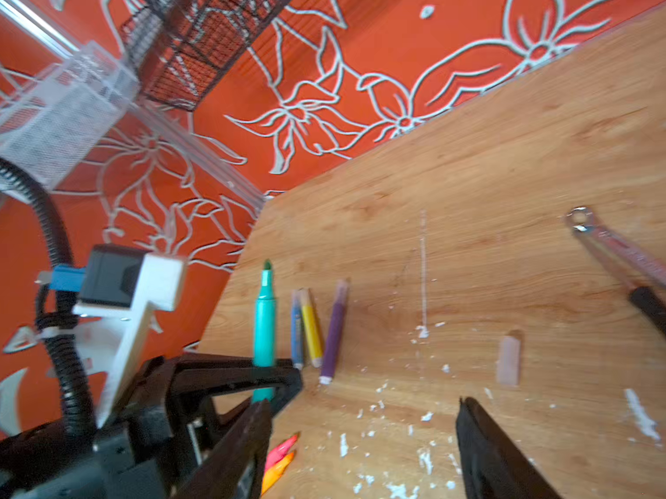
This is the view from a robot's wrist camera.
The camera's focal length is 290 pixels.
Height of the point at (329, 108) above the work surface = 98 millimetres
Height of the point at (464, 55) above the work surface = 50 millimetres
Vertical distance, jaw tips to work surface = 196 millimetres
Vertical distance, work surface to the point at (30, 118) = 408 millimetres
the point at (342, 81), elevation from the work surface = 122 millimetres
